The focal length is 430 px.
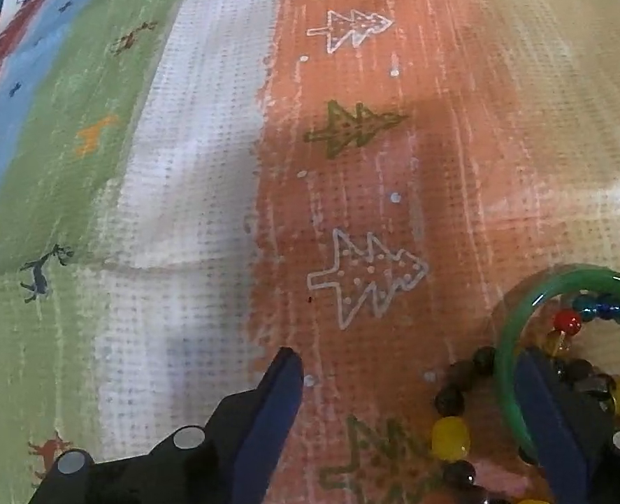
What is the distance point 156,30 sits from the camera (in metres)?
0.235

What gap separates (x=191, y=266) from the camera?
0.159m

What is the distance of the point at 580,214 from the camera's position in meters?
0.133

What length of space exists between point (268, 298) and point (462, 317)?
6.6 centimetres

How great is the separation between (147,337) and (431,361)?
0.102 meters

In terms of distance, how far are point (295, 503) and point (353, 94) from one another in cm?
16.0

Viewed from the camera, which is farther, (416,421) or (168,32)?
(168,32)

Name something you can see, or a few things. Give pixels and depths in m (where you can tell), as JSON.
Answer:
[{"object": "green bangle", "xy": [597, 279]}, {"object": "striped cloth", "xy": [190, 138], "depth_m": 0.187}, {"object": "dark-and-yellow bead bracelet", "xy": [453, 435]}]

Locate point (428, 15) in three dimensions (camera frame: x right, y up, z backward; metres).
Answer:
(0.056, 0.124, -0.192)

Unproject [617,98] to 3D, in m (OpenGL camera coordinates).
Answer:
(0.133, 0.071, -0.147)

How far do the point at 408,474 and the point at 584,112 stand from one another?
15.9cm

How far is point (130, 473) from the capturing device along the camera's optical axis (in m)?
0.071

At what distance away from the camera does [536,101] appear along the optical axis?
0.514ft

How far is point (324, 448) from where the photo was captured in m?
0.125

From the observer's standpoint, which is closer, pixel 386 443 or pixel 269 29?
pixel 386 443

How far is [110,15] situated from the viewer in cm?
26.6

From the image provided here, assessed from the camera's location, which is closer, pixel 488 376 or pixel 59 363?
pixel 488 376

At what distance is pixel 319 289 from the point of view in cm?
14.7
